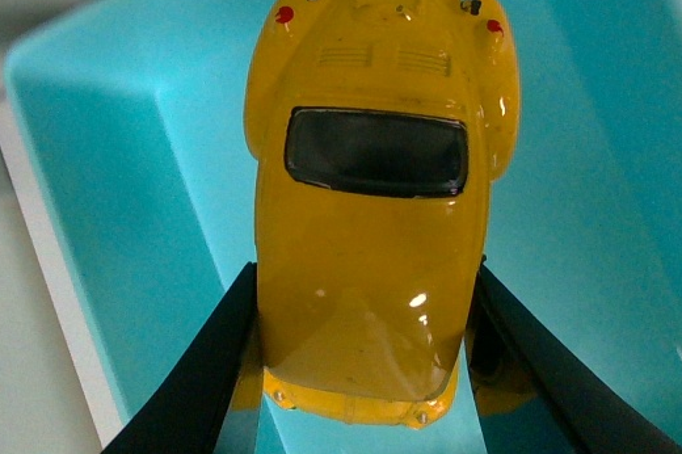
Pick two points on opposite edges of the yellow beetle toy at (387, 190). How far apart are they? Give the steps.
Actual span ≈ 3.4 cm
Endpoints: (257, 190), (489, 190)
Span in pixels = 489 − 257 = 232 px
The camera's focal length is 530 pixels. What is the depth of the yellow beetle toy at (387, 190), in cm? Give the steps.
Depth = focal length × actual span ÷ span in pixels = 530 × 3.4 ÷ 232 = 7.8 cm
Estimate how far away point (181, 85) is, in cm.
31.1
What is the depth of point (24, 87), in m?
0.23
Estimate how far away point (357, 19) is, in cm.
8.1
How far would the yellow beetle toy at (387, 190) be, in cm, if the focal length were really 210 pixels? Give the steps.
Depth = focal length × actual span ÷ span in pixels = 210 × 3.4 ÷ 232 = 3.1 cm
